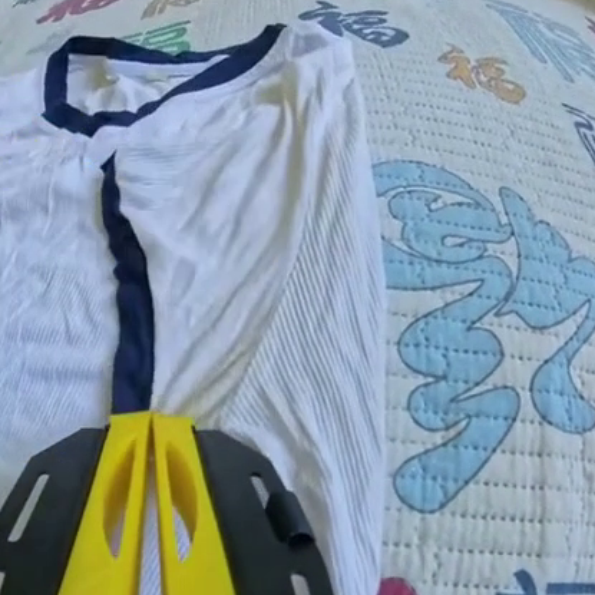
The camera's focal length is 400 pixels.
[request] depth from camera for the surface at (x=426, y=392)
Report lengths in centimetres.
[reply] 14.3
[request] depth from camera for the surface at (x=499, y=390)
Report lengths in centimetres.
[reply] 14.4
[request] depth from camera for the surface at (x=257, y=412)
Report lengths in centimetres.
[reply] 13.3
